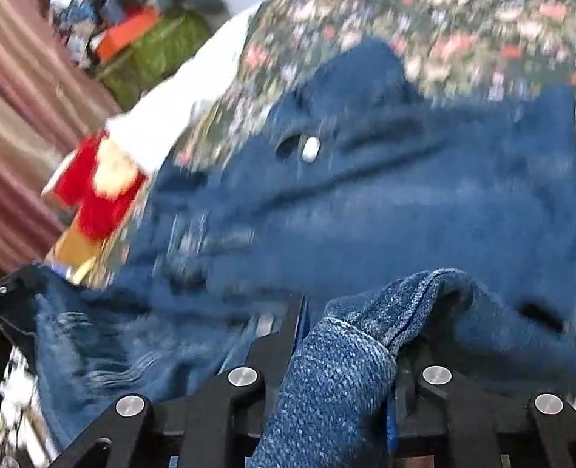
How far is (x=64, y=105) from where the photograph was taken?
5.107 ft

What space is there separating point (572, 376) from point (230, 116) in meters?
0.57

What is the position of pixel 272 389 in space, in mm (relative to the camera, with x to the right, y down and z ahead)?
(-4, 36, 81)

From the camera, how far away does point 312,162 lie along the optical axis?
388 mm

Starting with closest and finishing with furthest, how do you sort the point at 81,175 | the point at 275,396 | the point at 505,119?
the point at 275,396 < the point at 505,119 < the point at 81,175

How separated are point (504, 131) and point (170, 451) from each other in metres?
0.30

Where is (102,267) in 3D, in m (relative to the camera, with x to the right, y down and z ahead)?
(-0.261, 0.051, 0.476)

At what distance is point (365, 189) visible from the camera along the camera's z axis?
32.1cm

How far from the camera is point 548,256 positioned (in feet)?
0.62

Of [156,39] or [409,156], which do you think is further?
[156,39]

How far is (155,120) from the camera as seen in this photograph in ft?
2.29

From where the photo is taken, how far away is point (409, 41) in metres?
0.51

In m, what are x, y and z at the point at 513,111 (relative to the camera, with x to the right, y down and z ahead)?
(0.185, -0.101, 0.257)

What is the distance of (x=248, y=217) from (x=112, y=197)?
38.3 centimetres

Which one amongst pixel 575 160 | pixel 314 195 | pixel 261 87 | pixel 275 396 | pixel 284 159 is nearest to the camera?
pixel 275 396

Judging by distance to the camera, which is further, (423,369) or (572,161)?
(572,161)

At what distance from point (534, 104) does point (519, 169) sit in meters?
0.07

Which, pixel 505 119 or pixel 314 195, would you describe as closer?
pixel 505 119

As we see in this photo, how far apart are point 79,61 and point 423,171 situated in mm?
1841

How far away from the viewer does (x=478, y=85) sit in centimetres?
31.3

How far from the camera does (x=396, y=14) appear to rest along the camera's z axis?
53.0 centimetres

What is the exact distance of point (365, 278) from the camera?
0.948ft

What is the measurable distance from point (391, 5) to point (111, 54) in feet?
4.33
